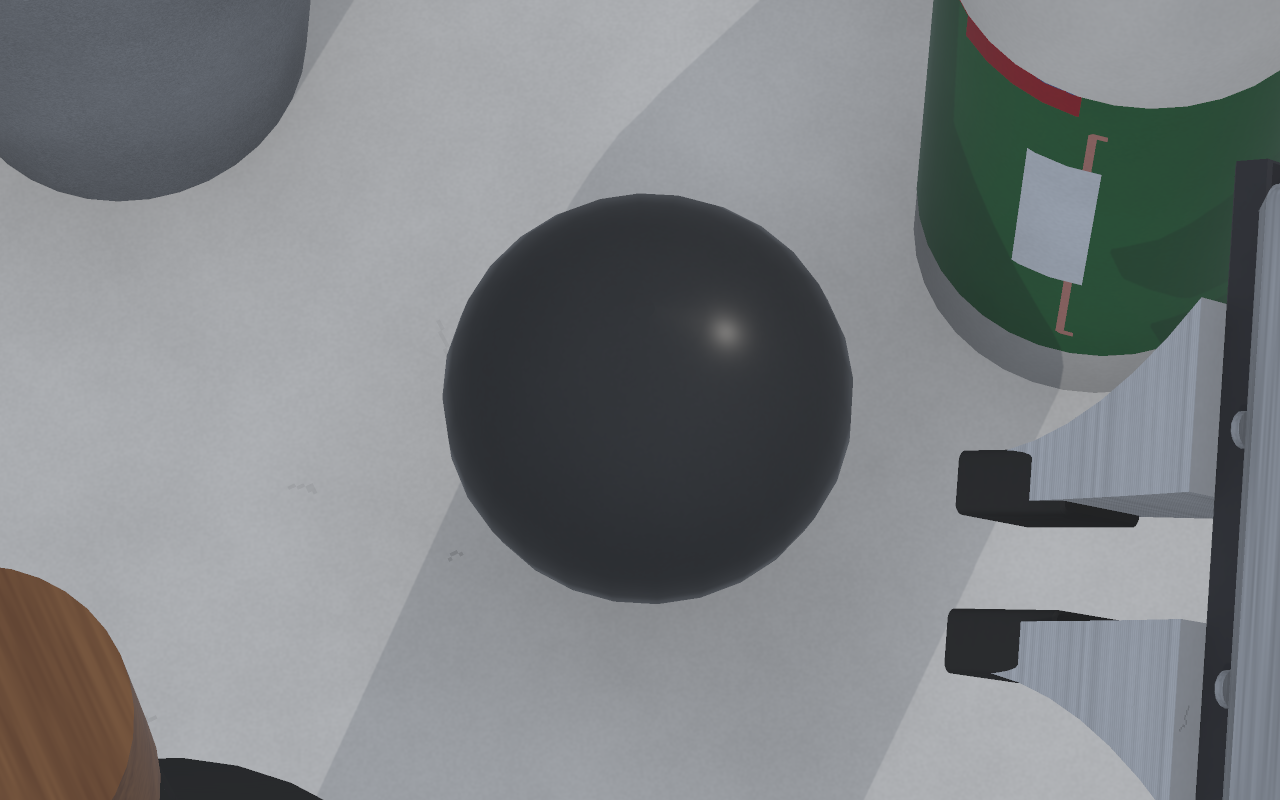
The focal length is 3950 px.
> Let me know the depth of the ball at (648, 398). (in mm) Return JSON.
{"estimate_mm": 609}
> Let me know the depth of the surface at (303, 682). (in mm) Return JSON.
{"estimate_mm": 659}
> Let me know the depth of the surface at (175, 96). (in mm) Return JSON.
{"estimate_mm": 657}
> Let me know the depth of the surface at (663, 507). (in mm) Return JSON.
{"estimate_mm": 614}
> Let me know the depth of the surface at (547, 72). (in mm) Return JSON.
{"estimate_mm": 707}
> Let me know the depth of the surface at (31, 175). (in mm) Return JSON.
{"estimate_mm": 697}
> Estimate the true distance between the surface at (663, 507) and the surface at (547, 72). (in mm) Return JSON.
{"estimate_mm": 121}
> The surface at (455, 770): more than 1000 mm from the lens or not? Return JSON.
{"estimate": false}
